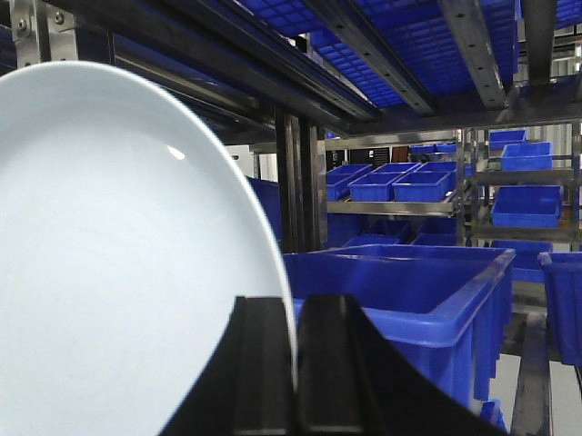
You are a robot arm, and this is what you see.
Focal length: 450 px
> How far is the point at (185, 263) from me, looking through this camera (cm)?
That's 16.8 centimeters.
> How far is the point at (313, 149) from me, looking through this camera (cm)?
That's 104.5 centimeters.
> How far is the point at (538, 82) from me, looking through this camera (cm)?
That's 91.2 centimeters.
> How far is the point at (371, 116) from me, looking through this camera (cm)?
That's 103.7 centimeters.
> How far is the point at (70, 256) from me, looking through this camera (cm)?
That's 18.4 centimeters.
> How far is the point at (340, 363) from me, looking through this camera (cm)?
That's 8.9 centimeters.
